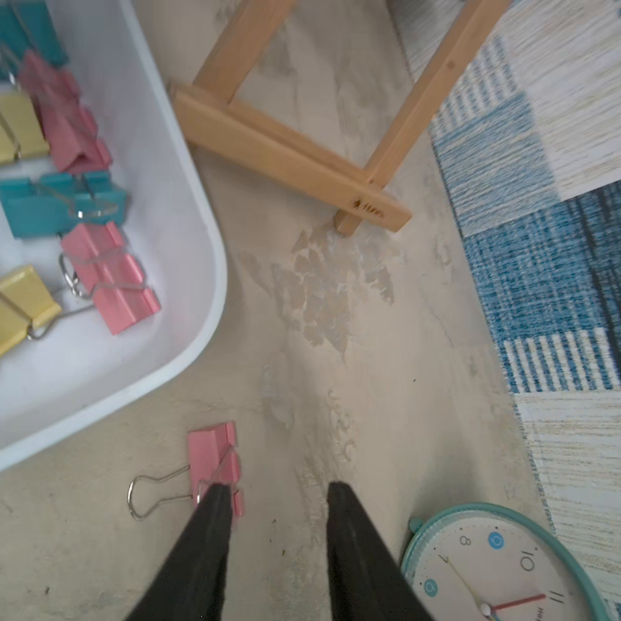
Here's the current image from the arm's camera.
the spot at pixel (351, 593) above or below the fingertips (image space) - Below.
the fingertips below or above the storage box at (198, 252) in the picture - Below.
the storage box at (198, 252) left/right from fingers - 4.2 cm left.
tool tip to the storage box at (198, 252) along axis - 10.3 cm.
